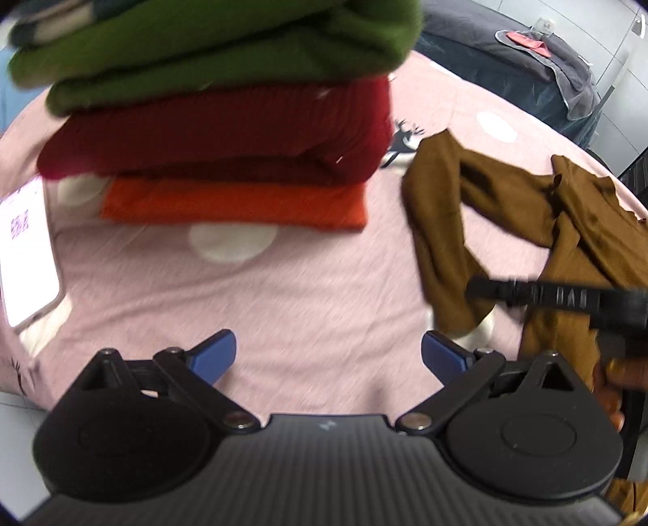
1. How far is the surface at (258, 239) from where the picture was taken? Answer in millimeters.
240 millimeters.
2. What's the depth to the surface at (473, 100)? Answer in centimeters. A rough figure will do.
40 centimeters.
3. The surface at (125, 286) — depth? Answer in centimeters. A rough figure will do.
20 centimeters.
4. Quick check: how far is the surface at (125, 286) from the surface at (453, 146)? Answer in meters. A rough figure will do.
0.33 meters.
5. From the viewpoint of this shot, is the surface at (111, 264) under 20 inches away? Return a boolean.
True
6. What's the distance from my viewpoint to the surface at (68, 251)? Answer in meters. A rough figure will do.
0.20 meters.
